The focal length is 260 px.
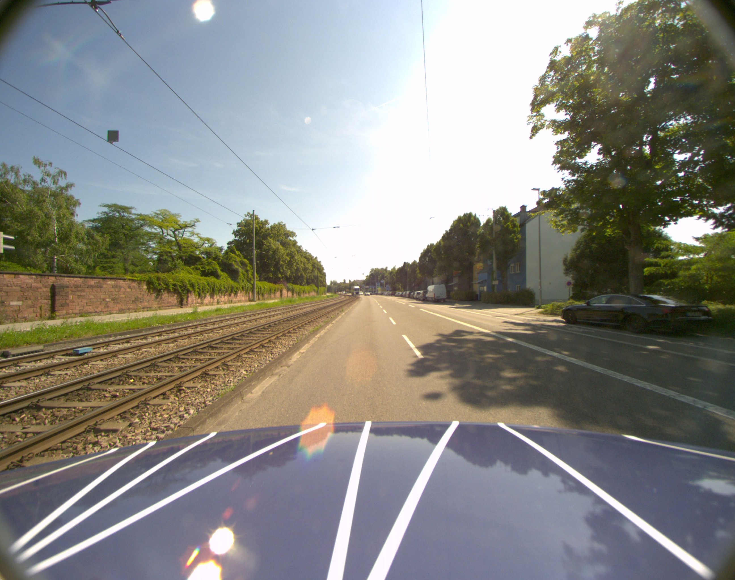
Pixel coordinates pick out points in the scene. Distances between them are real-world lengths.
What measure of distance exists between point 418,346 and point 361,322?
252 inches

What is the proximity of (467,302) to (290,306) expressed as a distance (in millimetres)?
21912

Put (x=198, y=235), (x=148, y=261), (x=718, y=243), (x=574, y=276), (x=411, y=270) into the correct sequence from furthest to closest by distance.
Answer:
(x=411, y=270), (x=148, y=261), (x=198, y=235), (x=574, y=276), (x=718, y=243)

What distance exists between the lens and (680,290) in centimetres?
1359

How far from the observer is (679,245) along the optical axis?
46.2ft

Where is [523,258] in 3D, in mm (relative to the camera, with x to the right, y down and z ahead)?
(17957, -3955, 29969)

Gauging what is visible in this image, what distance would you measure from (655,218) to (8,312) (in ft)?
90.0

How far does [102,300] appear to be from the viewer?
14.0 metres

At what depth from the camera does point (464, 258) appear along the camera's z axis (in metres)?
39.6

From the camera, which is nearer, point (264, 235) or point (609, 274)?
point (609, 274)

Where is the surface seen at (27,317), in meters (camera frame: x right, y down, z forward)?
(-14.46, 1.02, 10.93)

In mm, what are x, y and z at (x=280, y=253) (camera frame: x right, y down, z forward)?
(-16183, -7168, 47304)

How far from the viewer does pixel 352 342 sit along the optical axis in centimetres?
836

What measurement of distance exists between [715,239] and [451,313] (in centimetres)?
1302

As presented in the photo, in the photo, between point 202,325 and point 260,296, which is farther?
point 260,296

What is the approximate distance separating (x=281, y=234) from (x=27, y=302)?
139ft

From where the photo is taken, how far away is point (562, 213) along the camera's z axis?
1304cm

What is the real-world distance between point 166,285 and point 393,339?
1757 centimetres

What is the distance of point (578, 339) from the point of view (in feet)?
28.2

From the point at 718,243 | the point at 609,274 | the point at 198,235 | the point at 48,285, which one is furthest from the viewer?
the point at 198,235

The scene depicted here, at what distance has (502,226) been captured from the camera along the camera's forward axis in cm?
2812

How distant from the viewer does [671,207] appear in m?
12.2

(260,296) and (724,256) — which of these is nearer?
(724,256)
